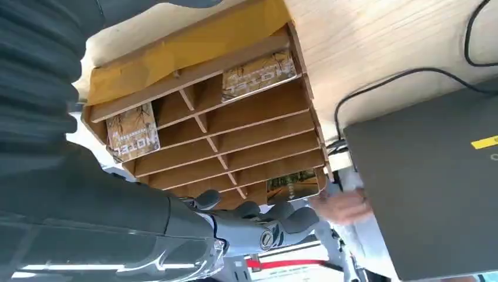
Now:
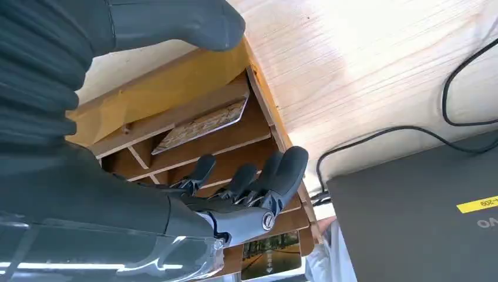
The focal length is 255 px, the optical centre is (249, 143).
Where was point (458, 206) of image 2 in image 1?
[473, 143]
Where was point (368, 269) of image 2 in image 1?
[383, 201]
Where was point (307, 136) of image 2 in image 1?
[327, 80]
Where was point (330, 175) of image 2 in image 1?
[348, 122]
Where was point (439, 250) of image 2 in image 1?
[451, 181]
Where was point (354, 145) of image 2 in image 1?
[373, 89]
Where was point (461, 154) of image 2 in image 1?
[480, 95]
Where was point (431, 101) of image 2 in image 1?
[454, 39]
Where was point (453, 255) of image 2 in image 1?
[464, 185]
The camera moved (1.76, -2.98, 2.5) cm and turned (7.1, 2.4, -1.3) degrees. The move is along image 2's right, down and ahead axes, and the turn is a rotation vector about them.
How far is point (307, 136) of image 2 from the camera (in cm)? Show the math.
Same point in image 1: (327, 80)
Lens distortion: small
With the camera's turn undone = (327, 80) rotated by (-7.1, -2.4, 1.3) degrees = (315, 115)
Parallax in y = 115 − 136 = -21 px
Pixels from centre = 115 − 143 = -28 px
Depth = (focal length × move down − pixels from centre × move ahead) / parallax = (255 × (-2.98) − (-28) × 2.5) / (-21) = (-759.9 − (-70)) / (-21) = -689.9 / (-21) = 32.9 cm
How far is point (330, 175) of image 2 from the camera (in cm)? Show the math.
Same point in image 1: (348, 122)
Lens distortion: small
With the camera's turn undone = (348, 122) rotated by (-7.1, -2.4, 1.3) degrees = (336, 156)
Parallax in y = 156 − 175 = -19 px
Pixels from centre = 156 − 143 = 13 px
Depth = (focal length × move down − pixels from centre × move ahead) / parallax = (255 × (-2.98) − 13 × 2.5) / (-19) = (-759.9 − 32.5) / (-19) = -792.4 / (-19) = 41.7 cm
